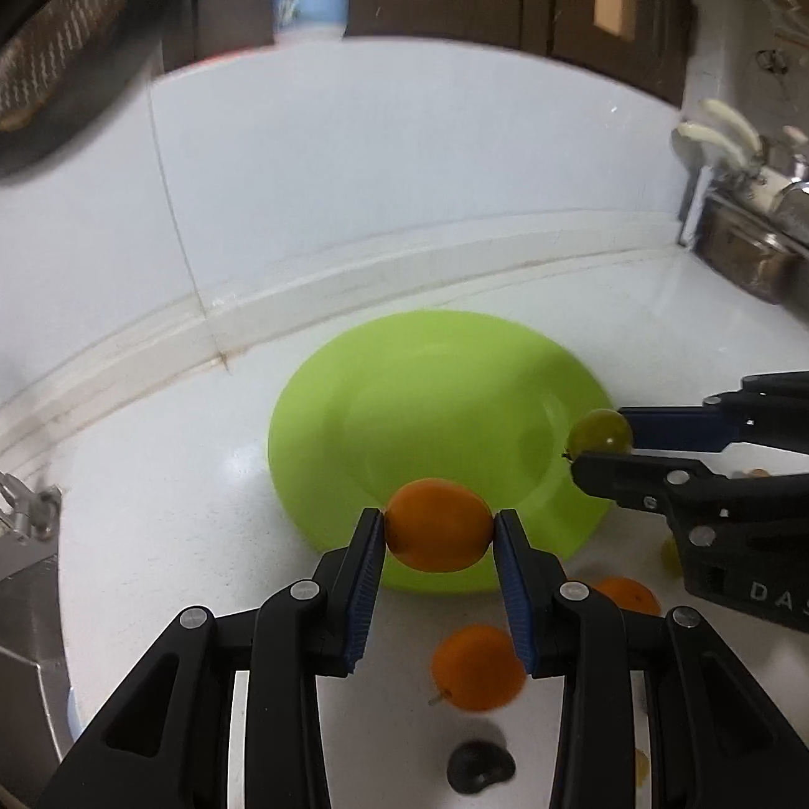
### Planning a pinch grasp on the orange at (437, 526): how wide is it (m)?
About 0.032 m

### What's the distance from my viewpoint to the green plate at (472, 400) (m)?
About 0.255 m

